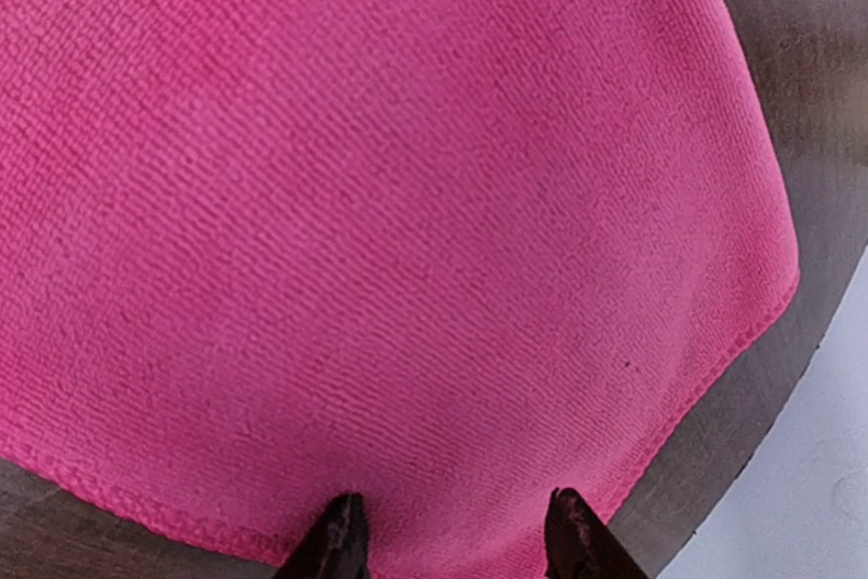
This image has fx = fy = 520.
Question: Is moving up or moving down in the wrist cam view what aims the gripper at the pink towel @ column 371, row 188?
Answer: up

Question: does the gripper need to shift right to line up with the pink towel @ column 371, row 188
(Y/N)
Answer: N

